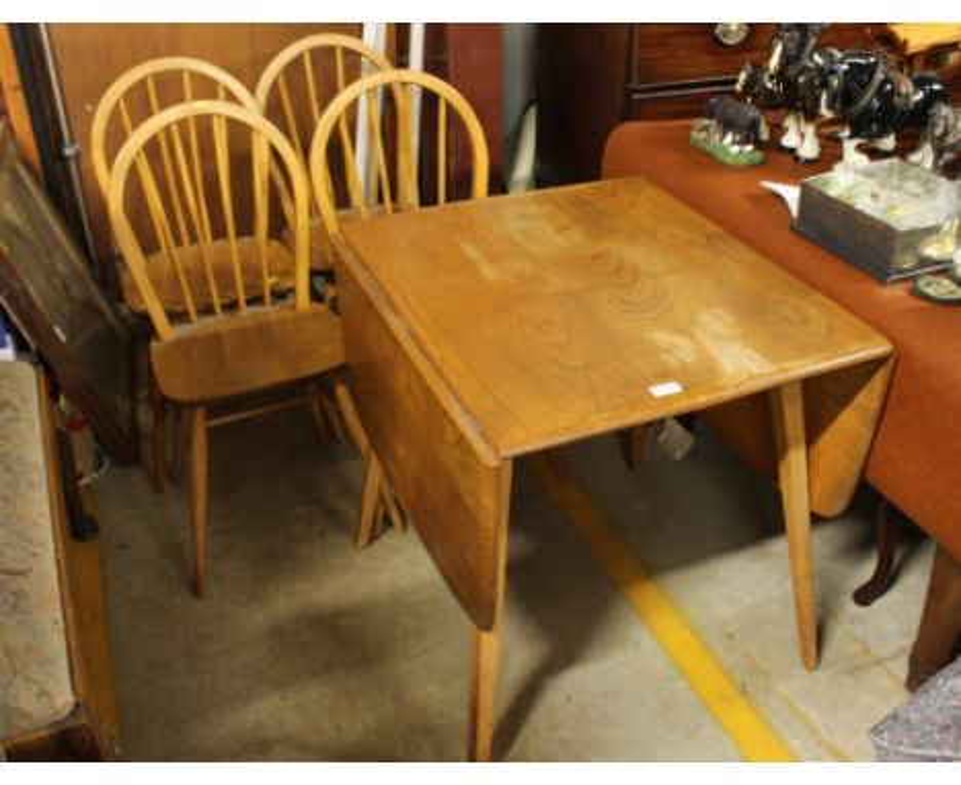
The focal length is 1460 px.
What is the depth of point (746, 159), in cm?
231.8
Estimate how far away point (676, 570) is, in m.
2.365
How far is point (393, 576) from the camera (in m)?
2.346
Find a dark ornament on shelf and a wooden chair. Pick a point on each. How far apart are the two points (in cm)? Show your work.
Dark ornament on shelf: at (729, 132), depth ≈ 233.2 cm
Wooden chair: at (239, 298), depth ≈ 239.8 cm
Gap across the image ≈ 83.7 cm
Depth gap = 239.8 - 233.2 = 6.6 cm
Total distance = √(gap across the image² + depth gap²) = √(83.7² + 6.6²) = 84.0 cm
